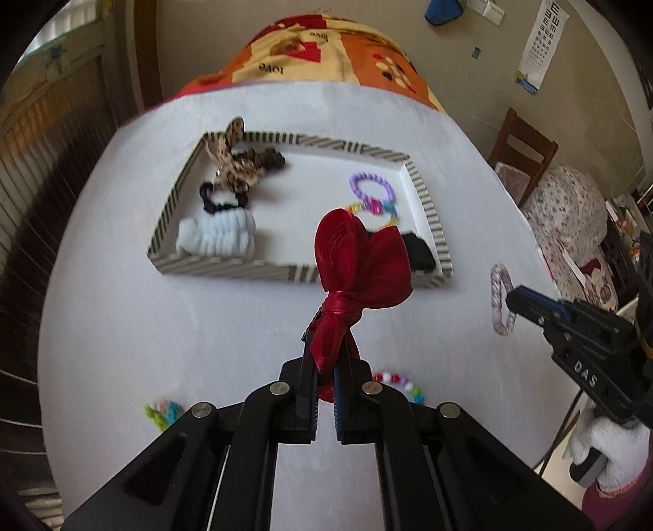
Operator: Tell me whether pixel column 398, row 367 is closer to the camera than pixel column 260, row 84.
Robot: Yes
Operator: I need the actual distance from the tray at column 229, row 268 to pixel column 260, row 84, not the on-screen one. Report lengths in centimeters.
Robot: Around 38.3 cm
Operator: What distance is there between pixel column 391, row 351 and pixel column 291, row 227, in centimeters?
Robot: Around 17.9 cm
